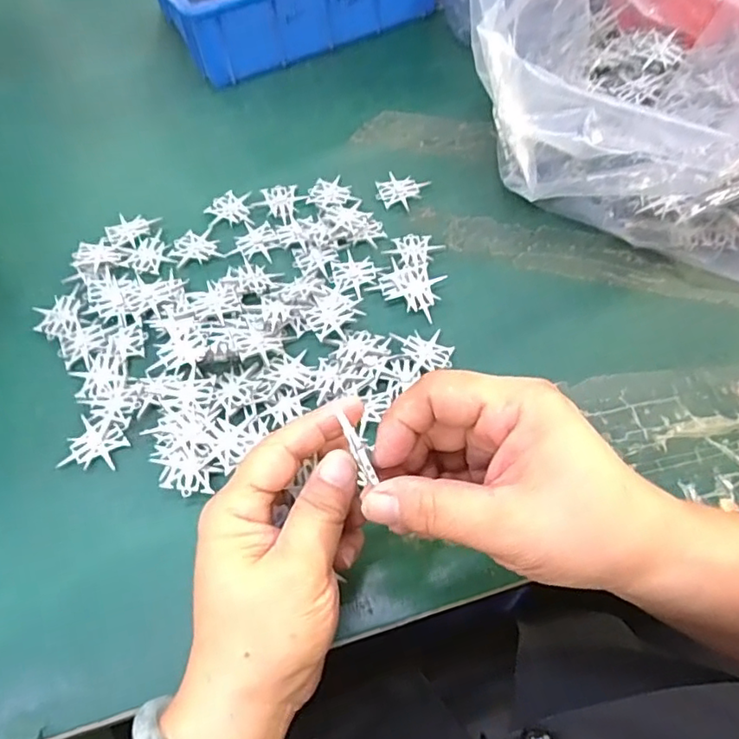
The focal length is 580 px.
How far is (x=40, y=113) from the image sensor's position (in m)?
0.51

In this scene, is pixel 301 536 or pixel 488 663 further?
pixel 488 663

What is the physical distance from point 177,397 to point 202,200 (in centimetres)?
16.9

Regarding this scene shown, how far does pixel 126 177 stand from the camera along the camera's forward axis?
1.473 ft

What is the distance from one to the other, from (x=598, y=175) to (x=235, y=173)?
0.26 m

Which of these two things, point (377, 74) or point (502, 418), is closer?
point (502, 418)

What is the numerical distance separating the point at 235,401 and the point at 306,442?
10.9cm

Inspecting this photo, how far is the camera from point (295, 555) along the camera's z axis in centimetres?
22.0

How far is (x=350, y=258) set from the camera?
39.6 cm

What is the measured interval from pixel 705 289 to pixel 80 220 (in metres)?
0.44

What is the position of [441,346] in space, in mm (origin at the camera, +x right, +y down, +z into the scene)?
(45, -14, 360)

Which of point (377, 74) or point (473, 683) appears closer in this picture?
point (473, 683)

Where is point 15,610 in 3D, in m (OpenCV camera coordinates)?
(-0.183, 0.124, 0.298)

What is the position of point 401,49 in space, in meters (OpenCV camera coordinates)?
(0.029, -0.284, 0.514)

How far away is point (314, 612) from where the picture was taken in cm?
21.5

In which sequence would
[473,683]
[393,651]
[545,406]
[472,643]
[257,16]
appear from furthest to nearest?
[257,16] → [393,651] → [472,643] → [473,683] → [545,406]

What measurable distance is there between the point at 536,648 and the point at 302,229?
297 millimetres

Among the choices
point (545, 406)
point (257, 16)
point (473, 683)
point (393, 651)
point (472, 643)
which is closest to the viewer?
point (545, 406)

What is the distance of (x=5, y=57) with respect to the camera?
22.08 inches

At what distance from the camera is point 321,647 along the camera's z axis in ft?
0.71

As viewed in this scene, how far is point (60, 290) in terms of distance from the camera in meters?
0.39

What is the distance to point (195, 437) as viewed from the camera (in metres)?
0.32

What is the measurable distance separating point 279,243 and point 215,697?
0.28 metres
